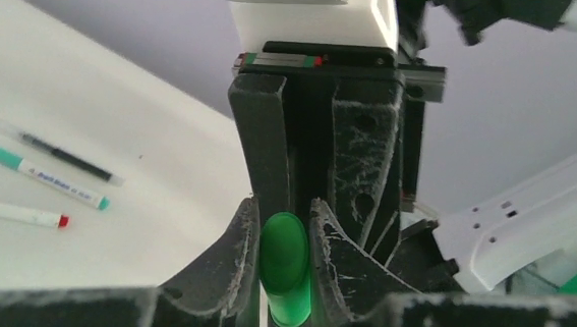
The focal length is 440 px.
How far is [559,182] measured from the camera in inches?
14.34

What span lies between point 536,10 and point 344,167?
0.124 meters

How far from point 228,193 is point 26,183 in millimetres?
202

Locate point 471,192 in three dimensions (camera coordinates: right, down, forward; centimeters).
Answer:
(29.6, 4.6, 70.3)

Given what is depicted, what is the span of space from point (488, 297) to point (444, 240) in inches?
15.46

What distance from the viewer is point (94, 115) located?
489 mm

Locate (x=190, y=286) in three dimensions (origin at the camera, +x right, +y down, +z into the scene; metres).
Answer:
(-0.018, 0.022, 0.079)

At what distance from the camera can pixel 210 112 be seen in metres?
0.594

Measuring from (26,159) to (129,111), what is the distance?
0.137 metres

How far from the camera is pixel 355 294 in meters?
0.074

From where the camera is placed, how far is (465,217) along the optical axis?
0.406m

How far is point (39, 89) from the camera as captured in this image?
478 millimetres

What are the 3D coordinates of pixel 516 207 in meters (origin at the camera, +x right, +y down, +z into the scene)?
(0.199, 0.038, 0.378)

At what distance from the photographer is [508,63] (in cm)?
59.0

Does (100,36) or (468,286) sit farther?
(100,36)

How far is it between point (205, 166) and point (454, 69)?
1.220 ft

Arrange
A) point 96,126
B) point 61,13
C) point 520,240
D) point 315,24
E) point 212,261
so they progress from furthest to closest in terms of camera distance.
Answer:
point 61,13
point 96,126
point 520,240
point 315,24
point 212,261

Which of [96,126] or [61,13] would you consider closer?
[96,126]

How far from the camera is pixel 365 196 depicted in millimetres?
161

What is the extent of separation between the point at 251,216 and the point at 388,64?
73 millimetres

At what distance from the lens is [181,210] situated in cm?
45.6

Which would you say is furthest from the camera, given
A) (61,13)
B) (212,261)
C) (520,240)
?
(61,13)
